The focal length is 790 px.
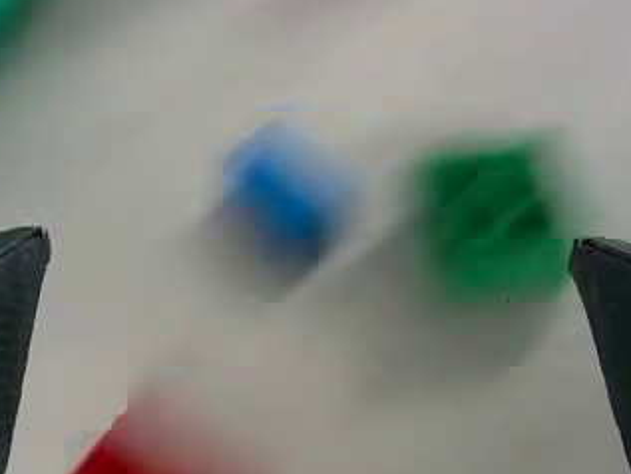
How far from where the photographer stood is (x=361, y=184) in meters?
0.202

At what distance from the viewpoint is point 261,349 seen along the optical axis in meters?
0.186

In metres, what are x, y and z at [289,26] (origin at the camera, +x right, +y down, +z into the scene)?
(-0.008, -0.065, 0.242)

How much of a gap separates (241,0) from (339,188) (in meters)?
0.086

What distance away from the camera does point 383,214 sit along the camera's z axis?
0.206m

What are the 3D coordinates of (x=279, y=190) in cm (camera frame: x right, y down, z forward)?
(-0.9, -1.2, 19.7)

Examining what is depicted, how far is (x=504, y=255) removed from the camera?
176 mm

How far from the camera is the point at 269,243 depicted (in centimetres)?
20.3

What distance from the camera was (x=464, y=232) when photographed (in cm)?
18.2

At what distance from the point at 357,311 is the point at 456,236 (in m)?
0.030

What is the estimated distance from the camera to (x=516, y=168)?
0.624ft

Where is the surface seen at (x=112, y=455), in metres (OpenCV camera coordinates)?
(-0.039, 0.042, 0.150)

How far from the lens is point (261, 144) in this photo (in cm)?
20.6

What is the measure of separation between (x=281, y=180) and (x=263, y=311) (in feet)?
0.109

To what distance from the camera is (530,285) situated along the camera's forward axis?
0.172m
